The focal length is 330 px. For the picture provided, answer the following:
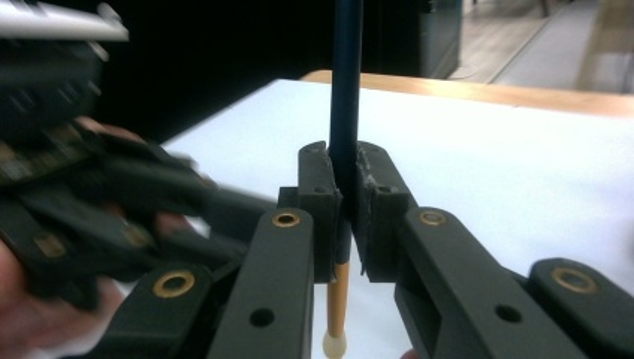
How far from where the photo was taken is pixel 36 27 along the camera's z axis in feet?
0.437

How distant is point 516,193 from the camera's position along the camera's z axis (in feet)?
0.893

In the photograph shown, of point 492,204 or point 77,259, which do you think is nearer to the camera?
point 77,259

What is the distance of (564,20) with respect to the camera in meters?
2.493

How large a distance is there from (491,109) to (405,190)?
0.365 metres

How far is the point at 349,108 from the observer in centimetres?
9.7

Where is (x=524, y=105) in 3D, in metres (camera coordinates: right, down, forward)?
(0.265, -0.094, 0.412)

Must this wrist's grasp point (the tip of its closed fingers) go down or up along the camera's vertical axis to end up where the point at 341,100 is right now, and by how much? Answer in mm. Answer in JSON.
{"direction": "up", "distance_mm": 30}

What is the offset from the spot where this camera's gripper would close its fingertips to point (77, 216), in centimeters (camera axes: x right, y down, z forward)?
(-9.4, 0.7, 0.2)

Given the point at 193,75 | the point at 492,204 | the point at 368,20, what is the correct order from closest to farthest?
the point at 492,204 < the point at 193,75 < the point at 368,20

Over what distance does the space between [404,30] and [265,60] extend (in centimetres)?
60.8

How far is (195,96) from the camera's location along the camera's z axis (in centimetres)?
119.2

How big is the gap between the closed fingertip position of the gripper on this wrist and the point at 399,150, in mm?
259

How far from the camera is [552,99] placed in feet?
1.350

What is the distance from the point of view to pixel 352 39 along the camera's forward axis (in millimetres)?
91

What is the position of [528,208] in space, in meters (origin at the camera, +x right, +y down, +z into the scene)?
(0.169, 0.023, 0.257)

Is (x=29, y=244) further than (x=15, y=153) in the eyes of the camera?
No

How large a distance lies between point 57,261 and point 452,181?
28.7 cm

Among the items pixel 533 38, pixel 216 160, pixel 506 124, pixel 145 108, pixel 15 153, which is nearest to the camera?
pixel 15 153

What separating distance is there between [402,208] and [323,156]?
34 mm

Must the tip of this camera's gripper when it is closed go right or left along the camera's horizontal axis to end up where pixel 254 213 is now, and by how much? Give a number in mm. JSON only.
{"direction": "left", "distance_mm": 35}

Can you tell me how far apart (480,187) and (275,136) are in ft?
0.840

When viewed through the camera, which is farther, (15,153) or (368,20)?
(368,20)

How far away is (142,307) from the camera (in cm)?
5.3

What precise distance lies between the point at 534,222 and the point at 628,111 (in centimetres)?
23.9

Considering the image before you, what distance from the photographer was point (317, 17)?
55.00 inches

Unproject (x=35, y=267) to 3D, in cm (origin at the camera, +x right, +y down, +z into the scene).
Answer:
(-8.7, 2.7, 10.0)
